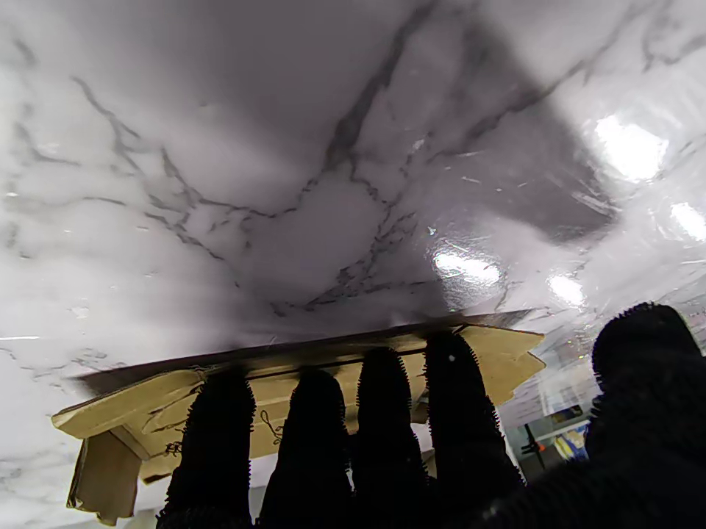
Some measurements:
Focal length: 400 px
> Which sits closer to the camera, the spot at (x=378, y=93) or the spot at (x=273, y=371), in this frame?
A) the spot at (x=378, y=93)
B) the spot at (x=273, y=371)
A
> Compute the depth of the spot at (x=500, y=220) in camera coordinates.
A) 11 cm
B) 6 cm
A
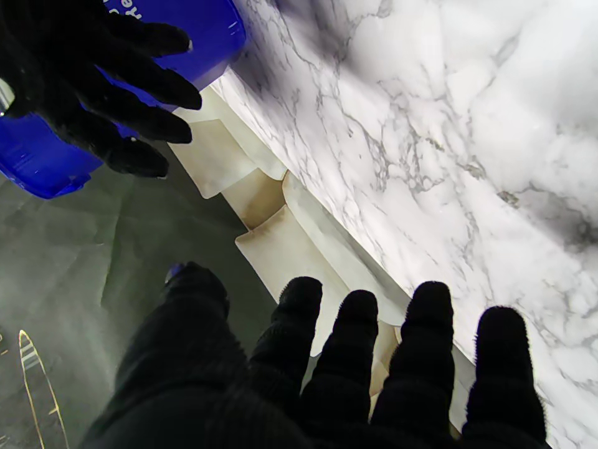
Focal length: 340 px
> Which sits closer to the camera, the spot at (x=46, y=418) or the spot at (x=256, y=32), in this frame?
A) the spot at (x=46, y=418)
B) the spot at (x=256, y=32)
B
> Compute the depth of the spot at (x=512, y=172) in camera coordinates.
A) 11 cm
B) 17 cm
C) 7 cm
B
